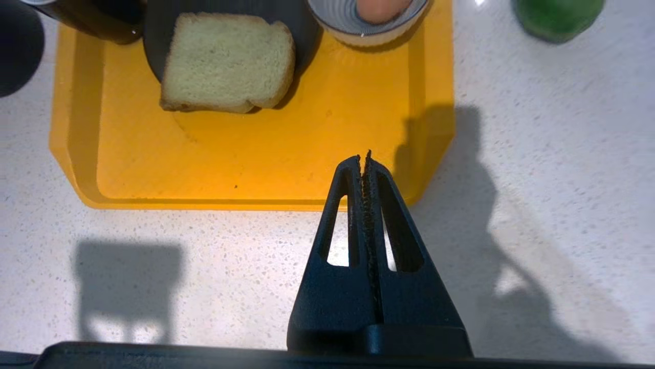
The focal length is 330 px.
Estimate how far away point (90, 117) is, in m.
0.379
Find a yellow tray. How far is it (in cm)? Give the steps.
Position in the image: (146, 158)
Opposite edges: (51, 127), (453, 99)
Span in pixels = sqrt((453 - 51)**2 + (127 - 99)**2) = 403 px
Physical span ~ 42.5 cm
Distance = focal length * physical span / span in pixels = 330 * 42.5 / 403 = 34.8 cm
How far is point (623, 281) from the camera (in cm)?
28.8
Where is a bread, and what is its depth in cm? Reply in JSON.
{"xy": [231, 60], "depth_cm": 33.2}
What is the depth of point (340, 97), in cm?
34.3
